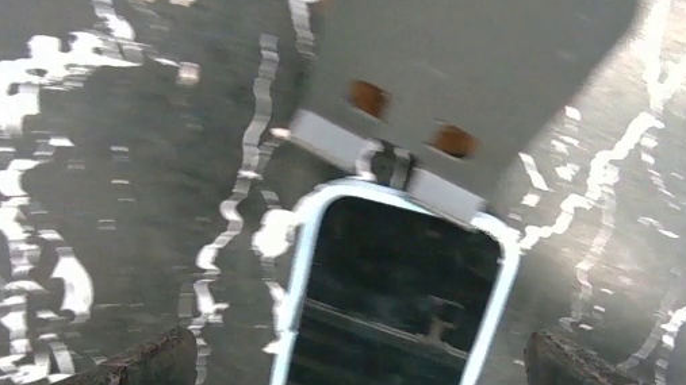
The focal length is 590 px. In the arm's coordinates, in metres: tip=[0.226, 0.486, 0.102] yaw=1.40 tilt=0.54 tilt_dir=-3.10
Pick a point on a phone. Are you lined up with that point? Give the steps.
Phone: at (402, 277)
Spot straight below the gripper: (388, 258)
Offset right in the image ≈ 0.005 m
Offset up in the image ≈ -0.008 m
Image right, in the arm's axes = (cos(yaw), sin(yaw)) = (cos(1.40), sin(1.40)) = (0.170, 0.985)
Image up, in the arm's axes = (-sin(yaw), cos(yaw)) = (-0.985, 0.170)
Move = offset right · image right + offset up · image up = 0.005 · (0.170, 0.985) + (-0.008) · (-0.985, 0.170) = (0.009, 0.004) m
Target = tip + move = (0.226, 0.486) + (0.009, 0.004) = (0.235, 0.490) m
Length of the move = √(0.009² + 0.004²) = 0.010 m
Lined up (within 0.02 m)? 0.010 < 0.02, so yes
